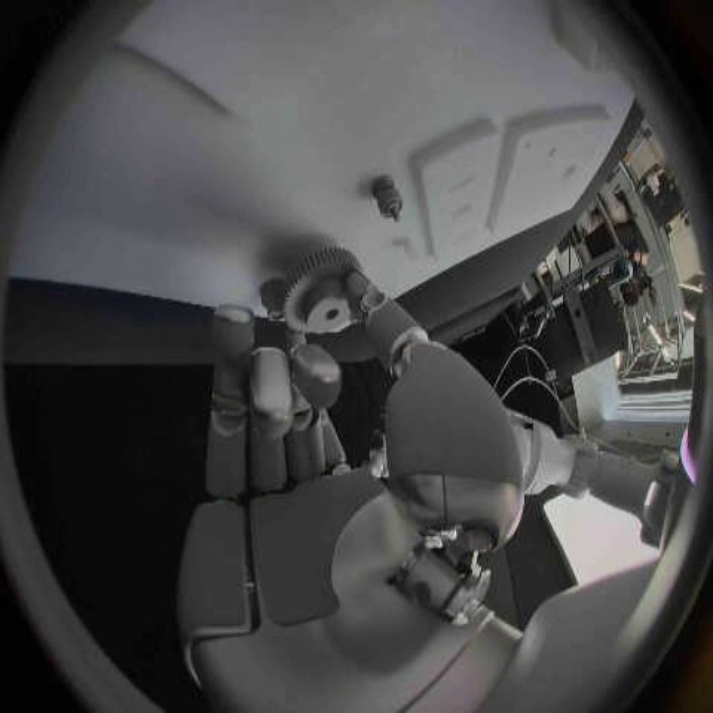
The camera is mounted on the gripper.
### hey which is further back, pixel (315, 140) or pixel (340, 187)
Pixel (340, 187).

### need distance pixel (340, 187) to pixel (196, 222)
About 75 mm.

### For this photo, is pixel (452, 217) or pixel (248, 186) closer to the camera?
Pixel (248, 186).

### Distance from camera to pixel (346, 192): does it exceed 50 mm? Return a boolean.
True

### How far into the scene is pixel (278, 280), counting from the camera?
About 142 mm.

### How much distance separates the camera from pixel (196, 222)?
About 72 mm.

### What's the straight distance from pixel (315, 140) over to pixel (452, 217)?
About 115 mm.

